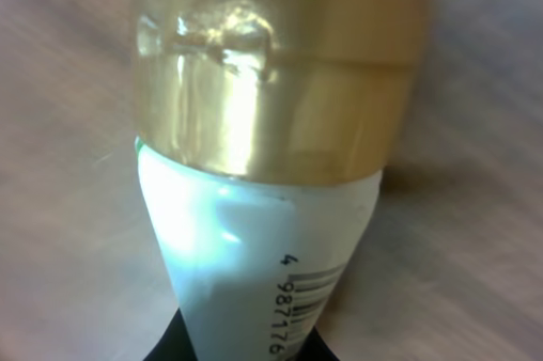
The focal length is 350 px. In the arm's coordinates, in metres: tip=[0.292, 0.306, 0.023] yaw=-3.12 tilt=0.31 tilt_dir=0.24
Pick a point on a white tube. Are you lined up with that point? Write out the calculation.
White tube: at (269, 280)
Spot straight below the gripper: (273, 227)
Offset right in the picture: about 0.009 m
Offset up in the picture: about 0.018 m (as if seen from straight overhead; perspective puts the point's pixel below the landing spot)
Picture right, in the arm's axes = (cos(yaw), sin(yaw)) = (cos(-3.12), sin(-3.12)) = (-1.000, -0.022)
Picture up, in the arm's axes = (-sin(yaw), cos(yaw)) = (0.022, -1.000)
Move = offset right * picture right + offset up * picture up = 0.009 * (-1.000, -0.022) + 0.018 * (0.022, -1.000) = (-0.009, -0.018) m
Target = tip + move = (0.292, 0.306) + (-0.009, -0.018) = (0.283, 0.288) m
Length of the move = sqrt((-0.009)^2 + (-0.018)^2) = 0.02012 m
Lined up (within 0.02 m)? 0.02012 >= 0.02, so no
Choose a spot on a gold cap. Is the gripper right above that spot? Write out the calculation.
Gold cap: at (277, 57)
Spot straight below the gripper: (273, 227)
Offset right in the picture: about 0.001 m
Offset up in the picture: about 0.059 m
Picture right, in the arm's axes = (cos(yaw), sin(yaw)) = (cos(-3.12), sin(-3.12)) = (-1.000, -0.022)
Picture up, in the arm's axes = (-sin(yaw), cos(yaw)) = (0.022, -1.000)
Move = offset right * picture right + offset up * picture up = 0.001 * (-1.000, -0.022) + 0.059 * (0.022, -1.000) = (0.000, -0.059) m
Target = tip + move = (0.292, 0.306) + (0.000, -0.059) = (0.292, 0.247) m
Length of the move = sqrt(0.000^2 + (-0.059)^2) = 0.059 m
Lined up (within 0.02 m)? 0.059 >= 0.02, so no
